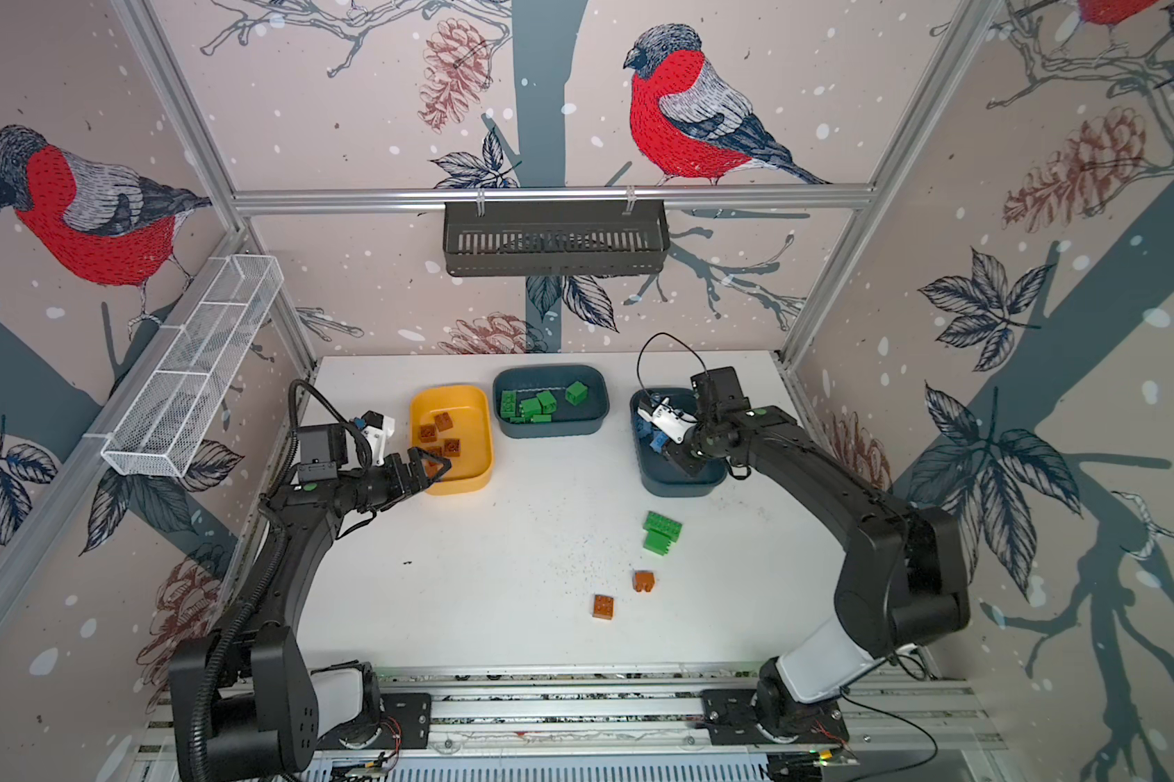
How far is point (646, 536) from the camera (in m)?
0.939
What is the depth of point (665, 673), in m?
0.809
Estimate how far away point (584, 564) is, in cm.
90.7
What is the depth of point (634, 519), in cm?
96.9
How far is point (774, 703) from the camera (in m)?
0.659
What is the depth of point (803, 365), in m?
1.266
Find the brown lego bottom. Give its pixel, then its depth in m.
(604, 606), 0.840 m
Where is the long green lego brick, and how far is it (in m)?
(508, 397), 1.144 m
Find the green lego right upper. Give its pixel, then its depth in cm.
(661, 524), 94.2 cm
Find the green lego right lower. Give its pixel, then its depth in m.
(656, 542), 0.926 m
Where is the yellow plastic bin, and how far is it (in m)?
(454, 421), 1.116 m
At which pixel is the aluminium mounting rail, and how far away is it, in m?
(567, 713), 0.760 m
